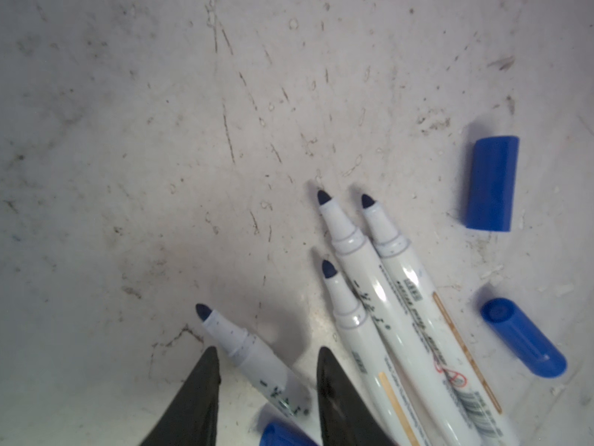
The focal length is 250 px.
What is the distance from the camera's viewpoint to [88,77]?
0.263 ft

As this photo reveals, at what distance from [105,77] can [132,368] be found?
103 millimetres

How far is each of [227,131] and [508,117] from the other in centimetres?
11.7

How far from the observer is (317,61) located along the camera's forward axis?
9.6cm

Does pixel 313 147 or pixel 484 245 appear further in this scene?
pixel 484 245

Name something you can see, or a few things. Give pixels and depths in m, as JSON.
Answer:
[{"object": "barrels", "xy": [435, 322], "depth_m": 0.104}]

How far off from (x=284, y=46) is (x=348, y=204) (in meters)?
0.061

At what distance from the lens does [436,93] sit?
10.7cm

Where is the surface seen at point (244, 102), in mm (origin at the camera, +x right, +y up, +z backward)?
(-20, 42, -92)

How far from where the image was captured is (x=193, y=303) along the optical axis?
9.6cm

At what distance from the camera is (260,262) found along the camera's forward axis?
100mm

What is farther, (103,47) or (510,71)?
(510,71)

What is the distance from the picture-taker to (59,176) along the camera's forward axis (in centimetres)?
8.1

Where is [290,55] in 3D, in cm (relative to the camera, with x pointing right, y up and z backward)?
(-0.3, 5.9, -9.4)

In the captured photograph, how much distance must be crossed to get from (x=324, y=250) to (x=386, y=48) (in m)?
0.078

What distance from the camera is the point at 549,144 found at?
12.1 centimetres

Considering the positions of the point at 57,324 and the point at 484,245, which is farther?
the point at 484,245

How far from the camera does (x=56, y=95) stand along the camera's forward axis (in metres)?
0.079
